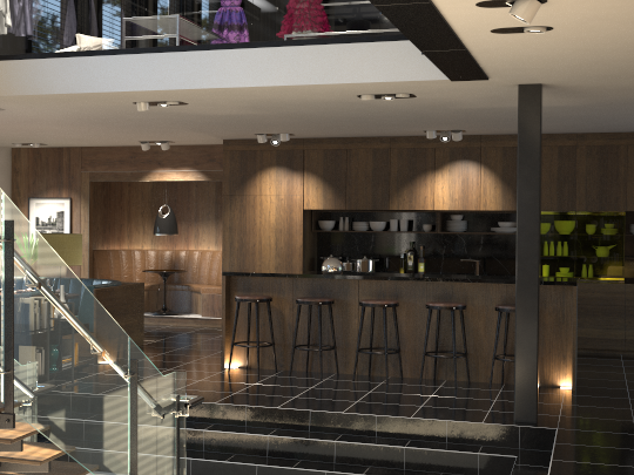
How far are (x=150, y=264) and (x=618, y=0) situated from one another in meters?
12.1

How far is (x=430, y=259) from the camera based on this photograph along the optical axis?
14.4m

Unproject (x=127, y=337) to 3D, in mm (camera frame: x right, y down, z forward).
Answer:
(-1166, 615, 6333)

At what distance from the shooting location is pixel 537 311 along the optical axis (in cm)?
845

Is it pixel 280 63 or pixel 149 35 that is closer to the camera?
pixel 280 63

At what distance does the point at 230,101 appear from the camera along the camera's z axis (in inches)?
379

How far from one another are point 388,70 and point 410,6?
9.83ft

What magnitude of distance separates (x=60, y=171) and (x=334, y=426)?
340 inches

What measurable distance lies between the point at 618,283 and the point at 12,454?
30.4ft

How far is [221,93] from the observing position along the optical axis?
900 cm

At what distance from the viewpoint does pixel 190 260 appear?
1651 centimetres

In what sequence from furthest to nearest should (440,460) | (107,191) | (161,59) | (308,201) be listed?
(107,191) → (308,201) → (161,59) → (440,460)

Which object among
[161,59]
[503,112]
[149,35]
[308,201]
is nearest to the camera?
[161,59]

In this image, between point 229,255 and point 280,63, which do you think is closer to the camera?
point 280,63

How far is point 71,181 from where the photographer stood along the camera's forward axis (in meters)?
15.8

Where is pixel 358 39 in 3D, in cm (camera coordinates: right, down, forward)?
(33, -159, 841)

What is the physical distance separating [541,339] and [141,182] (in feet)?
27.0

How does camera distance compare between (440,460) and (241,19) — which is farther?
(241,19)

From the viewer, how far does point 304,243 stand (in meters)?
14.1

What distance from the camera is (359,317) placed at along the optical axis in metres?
10.9

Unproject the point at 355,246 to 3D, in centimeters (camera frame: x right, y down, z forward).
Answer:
(52, 13, 1462)

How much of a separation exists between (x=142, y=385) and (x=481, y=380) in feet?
15.9

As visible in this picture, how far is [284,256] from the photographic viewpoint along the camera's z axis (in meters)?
14.1
